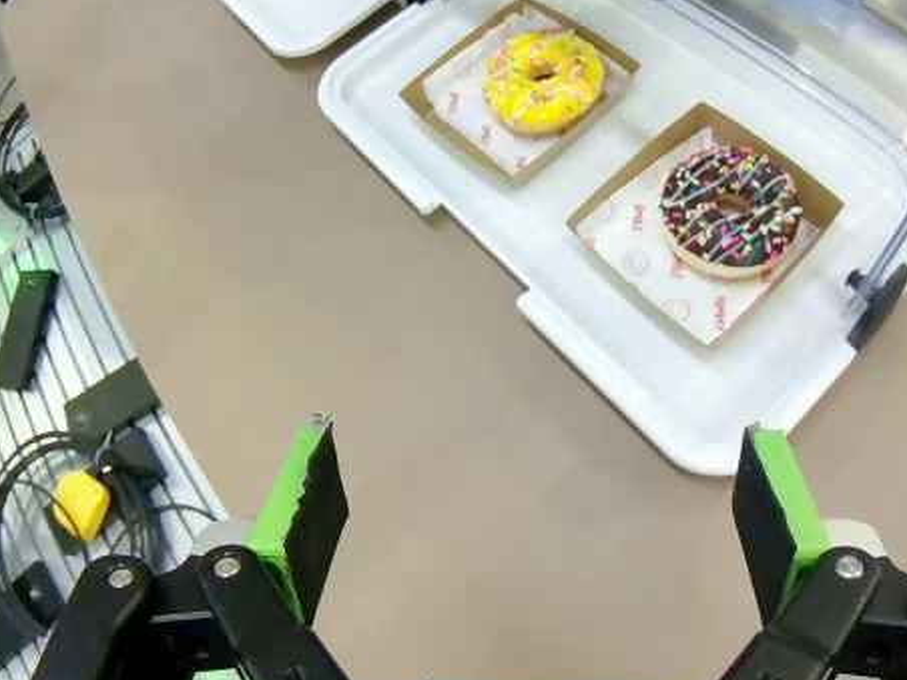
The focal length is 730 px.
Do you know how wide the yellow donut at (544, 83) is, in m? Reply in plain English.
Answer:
Measured across, the yellow donut at (544, 83) comes to 0.090 m.
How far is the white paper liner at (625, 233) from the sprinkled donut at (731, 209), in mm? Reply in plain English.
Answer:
The direct distance between the white paper liner at (625, 233) and the sprinkled donut at (731, 209) works out to 78 mm.
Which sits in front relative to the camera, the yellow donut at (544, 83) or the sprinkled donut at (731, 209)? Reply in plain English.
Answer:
Of the yellow donut at (544, 83) and the sprinkled donut at (731, 209), nearest the camera position is the sprinkled donut.
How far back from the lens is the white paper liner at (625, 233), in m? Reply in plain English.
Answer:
The white paper liner at (625, 233) is at a depth of 0.498 m.
